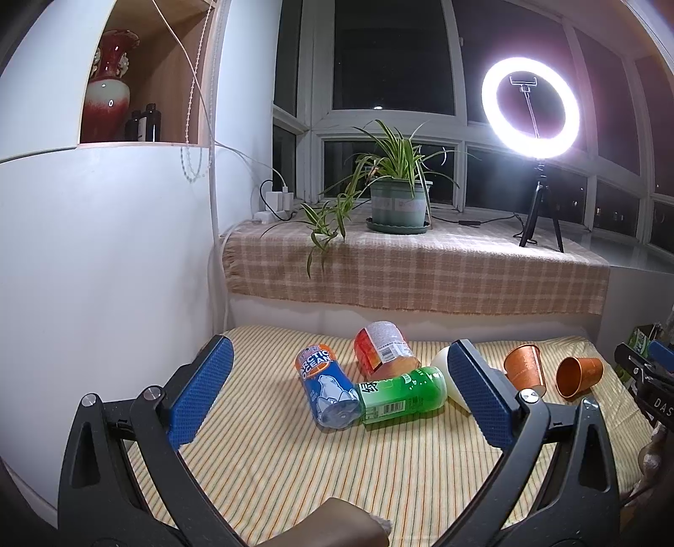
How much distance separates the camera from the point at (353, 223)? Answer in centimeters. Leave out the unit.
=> 63.8
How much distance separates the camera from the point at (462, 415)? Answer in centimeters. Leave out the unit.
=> 30.1
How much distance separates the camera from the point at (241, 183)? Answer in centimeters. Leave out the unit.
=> 59.6
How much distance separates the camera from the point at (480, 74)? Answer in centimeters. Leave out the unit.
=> 86.2
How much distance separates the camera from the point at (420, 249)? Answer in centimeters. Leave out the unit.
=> 45.6
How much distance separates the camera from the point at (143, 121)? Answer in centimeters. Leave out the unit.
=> 37.6
